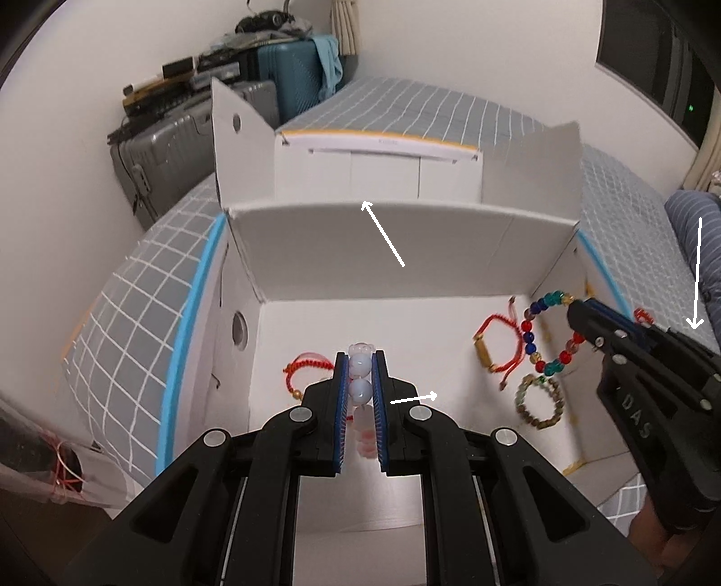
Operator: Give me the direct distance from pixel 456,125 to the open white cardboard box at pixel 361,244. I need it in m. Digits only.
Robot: 0.731
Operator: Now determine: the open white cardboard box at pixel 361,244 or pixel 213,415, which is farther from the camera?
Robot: open white cardboard box at pixel 361,244
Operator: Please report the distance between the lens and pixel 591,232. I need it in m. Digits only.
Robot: 0.431
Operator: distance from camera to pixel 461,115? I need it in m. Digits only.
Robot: 0.722
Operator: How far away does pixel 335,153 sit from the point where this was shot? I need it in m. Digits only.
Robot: 0.377
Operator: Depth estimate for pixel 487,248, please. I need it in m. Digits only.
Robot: 0.235
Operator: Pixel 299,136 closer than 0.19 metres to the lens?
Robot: no
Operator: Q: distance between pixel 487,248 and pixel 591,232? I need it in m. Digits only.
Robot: 0.445
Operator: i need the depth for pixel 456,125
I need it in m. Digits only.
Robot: 0.692
